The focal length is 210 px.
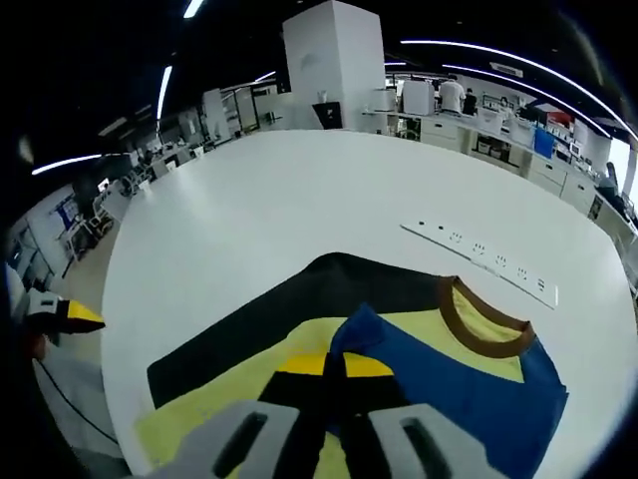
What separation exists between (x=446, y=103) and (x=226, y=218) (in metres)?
4.295

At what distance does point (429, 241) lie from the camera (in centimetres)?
28.6

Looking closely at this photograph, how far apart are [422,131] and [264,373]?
2.251 meters

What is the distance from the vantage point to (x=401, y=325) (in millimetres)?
195

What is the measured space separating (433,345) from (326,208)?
0.292 meters

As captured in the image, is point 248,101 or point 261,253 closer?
point 261,253

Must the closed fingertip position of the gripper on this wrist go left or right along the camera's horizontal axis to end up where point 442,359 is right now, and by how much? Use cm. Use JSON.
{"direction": "right", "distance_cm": 9.2}

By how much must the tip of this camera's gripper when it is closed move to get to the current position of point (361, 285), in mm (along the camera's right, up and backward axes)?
(25, 19, -108)

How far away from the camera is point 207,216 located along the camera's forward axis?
1.422ft

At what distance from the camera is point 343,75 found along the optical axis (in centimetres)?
172.9

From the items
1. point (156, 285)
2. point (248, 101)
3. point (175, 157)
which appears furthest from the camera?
point (248, 101)

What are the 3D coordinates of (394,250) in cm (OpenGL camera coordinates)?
(9.0, 0.4, -28.1)

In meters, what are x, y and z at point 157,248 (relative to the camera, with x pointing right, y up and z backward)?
(-0.408, 0.012, -0.372)

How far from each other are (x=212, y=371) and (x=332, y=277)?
0.582ft

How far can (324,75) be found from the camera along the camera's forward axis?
6.080 feet

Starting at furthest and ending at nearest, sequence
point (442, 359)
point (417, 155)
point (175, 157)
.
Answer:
point (175, 157) → point (417, 155) → point (442, 359)

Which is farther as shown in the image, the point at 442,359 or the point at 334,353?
the point at 442,359

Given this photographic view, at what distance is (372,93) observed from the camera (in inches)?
72.83

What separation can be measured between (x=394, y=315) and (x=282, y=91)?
3.490 meters

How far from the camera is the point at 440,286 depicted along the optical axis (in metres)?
0.222

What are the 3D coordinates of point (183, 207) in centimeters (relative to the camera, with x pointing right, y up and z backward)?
(-44.4, 14.3, -51.7)

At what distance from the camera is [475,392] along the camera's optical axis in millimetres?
120

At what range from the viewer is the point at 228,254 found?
31.6 centimetres

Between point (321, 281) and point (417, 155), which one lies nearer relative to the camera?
point (321, 281)

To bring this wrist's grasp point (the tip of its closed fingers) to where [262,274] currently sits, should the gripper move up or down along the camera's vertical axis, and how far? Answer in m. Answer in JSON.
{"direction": "up", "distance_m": 0.027}

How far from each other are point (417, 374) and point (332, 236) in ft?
0.749

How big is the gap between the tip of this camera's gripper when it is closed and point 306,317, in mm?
95
